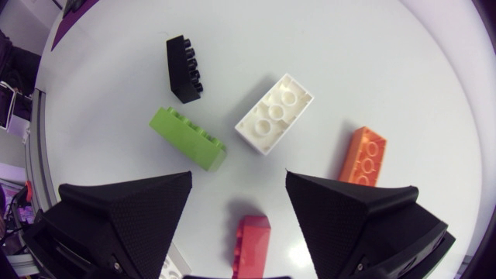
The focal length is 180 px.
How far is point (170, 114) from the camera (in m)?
0.130
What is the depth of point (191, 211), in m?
0.142
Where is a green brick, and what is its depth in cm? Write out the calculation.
Pixel: (198, 146)
Endpoints: (180, 150), (197, 126)
Size in pixels = sqrt((197 - 180)^2 + (150 - 126)^2) = 29 px
Physical size ≈ 2.1 cm
Distance = focal length * physical size / size in pixels = 180 * 2.1 / 29 = 13.0 cm
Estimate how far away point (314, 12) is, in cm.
19.1
